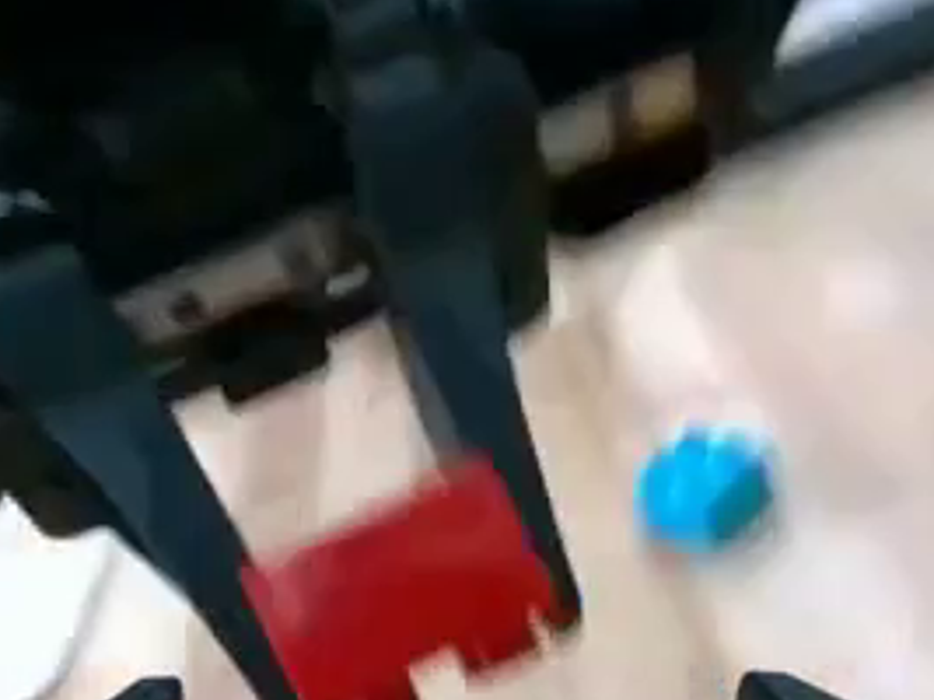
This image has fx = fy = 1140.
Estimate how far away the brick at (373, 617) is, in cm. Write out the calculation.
True size ≈ 3.1 cm
Endpoints: (283, 664), (526, 540)
Size in pixels = √((526 - 283)² + (664 - 540)²) = 273 px
Distance = focal length · true size / size in pixels = 1140 · 3.1 / 273 = 12.9 cm
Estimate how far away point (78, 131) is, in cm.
17.1
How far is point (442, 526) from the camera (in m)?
0.130
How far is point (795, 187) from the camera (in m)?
0.530
